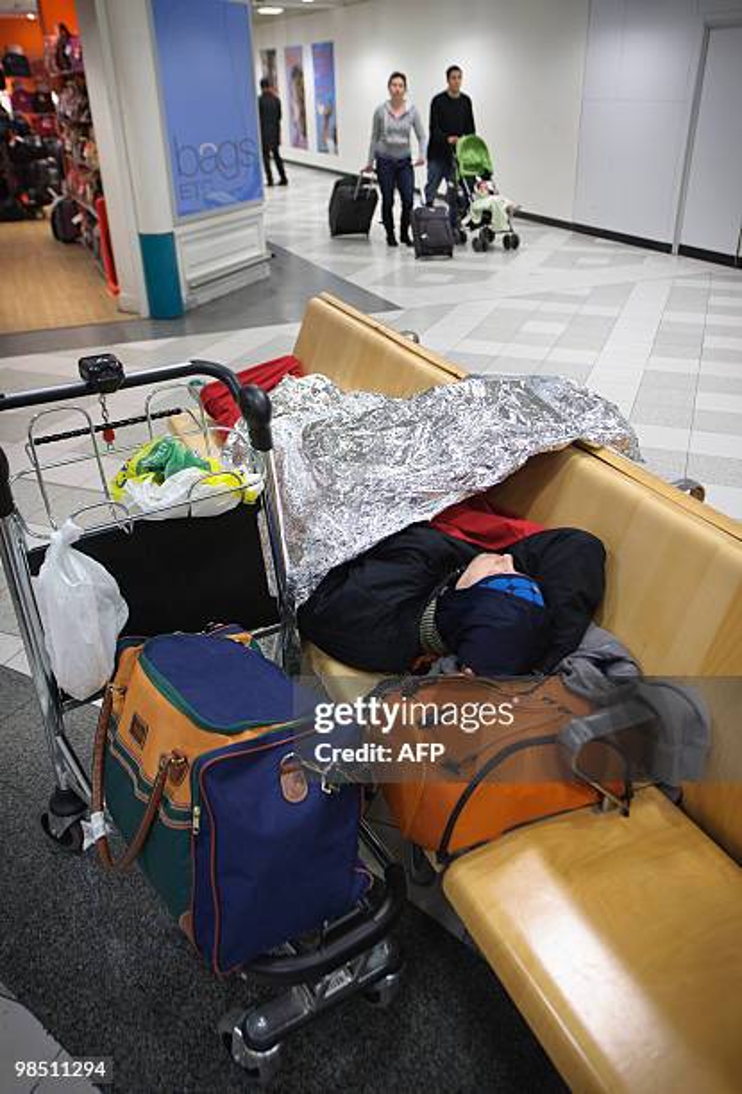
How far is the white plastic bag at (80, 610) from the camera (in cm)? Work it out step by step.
Opposite edges: (65, 523), (101, 691)
Physical span ≈ 35.3 cm
Apparent span = sqrt((101 - 65)^2 + (691 - 523)^2) = 172 px
Focal length ≈ 800 px
Depth = focal length * physical span / apparent span = 800 * 35.3 / 172 = 164.2 cm
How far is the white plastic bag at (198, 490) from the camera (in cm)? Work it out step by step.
Opposite edges: (120, 496), (262, 489)
Physical span ≈ 32.3 cm
Apparent span = sqrt((262 - 120)^2 + (496 - 489)^2) = 142 px
Depth = focal length * physical span / apparent span = 800 * 32.3 / 142 = 182.0 cm
